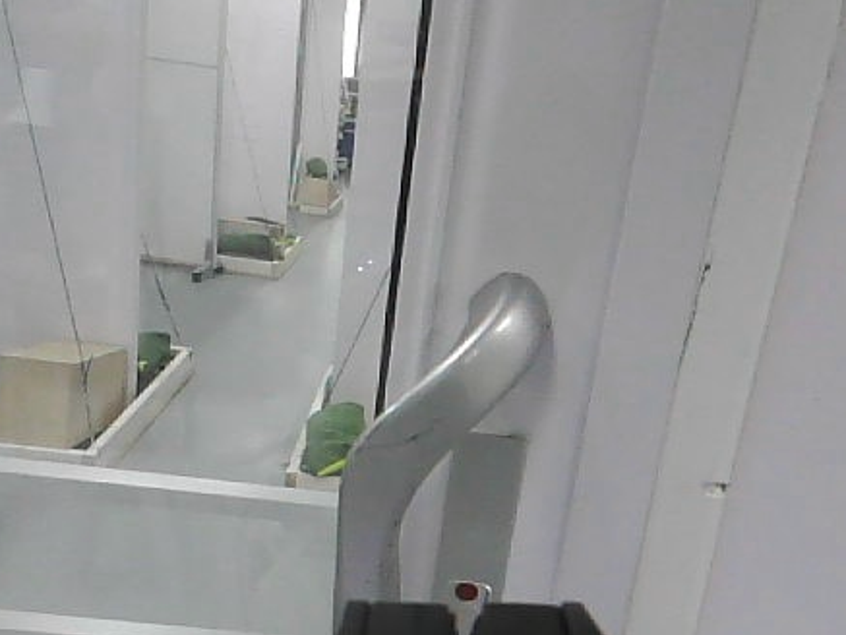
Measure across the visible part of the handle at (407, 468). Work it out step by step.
Real size ≈ 13.1 cm
Edges: (333, 597), (519, 276)
Size in pixels = √((519 − 333)² + (597 − 276)²) = 371 px
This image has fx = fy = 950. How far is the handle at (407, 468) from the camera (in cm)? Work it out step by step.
Distance = focal length × real size / size in pixels = 950 × 13.1 / 371 = 33.5 cm
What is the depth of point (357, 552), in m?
0.322
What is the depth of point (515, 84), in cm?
33.2
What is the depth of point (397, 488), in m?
0.311
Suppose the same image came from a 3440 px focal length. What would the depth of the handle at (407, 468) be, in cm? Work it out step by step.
Distance = focal length × real size / size in pixels = 3440 × 13.1 / 371 = 121.5 cm
